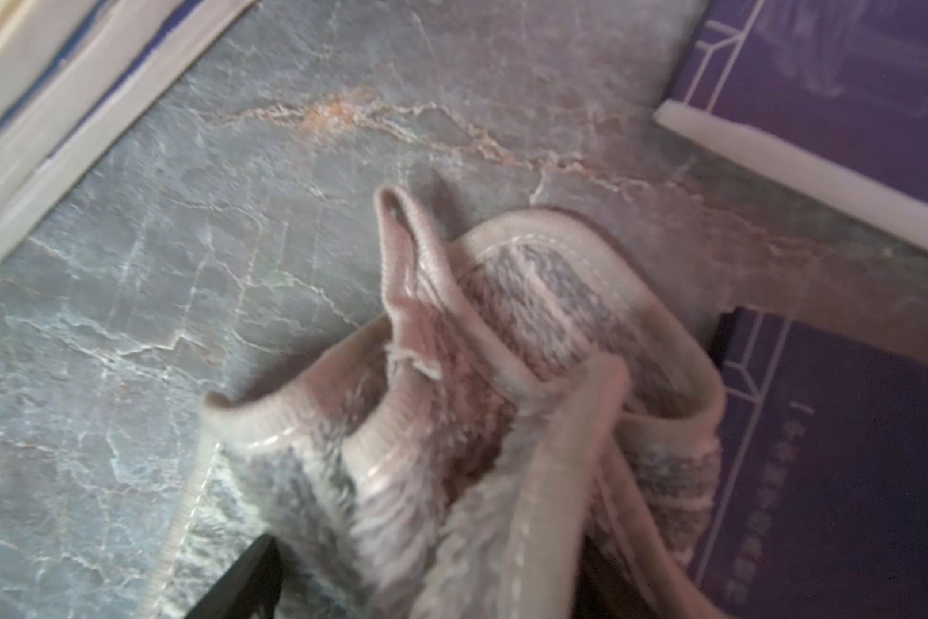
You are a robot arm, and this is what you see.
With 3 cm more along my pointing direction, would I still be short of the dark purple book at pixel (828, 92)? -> Yep
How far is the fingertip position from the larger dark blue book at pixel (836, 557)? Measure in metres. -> Approx. 0.096 m
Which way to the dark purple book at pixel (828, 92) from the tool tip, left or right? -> Right
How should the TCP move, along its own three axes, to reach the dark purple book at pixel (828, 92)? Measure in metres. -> 0.098 m to the right, then 0.096 m up, then 0.046 m forward
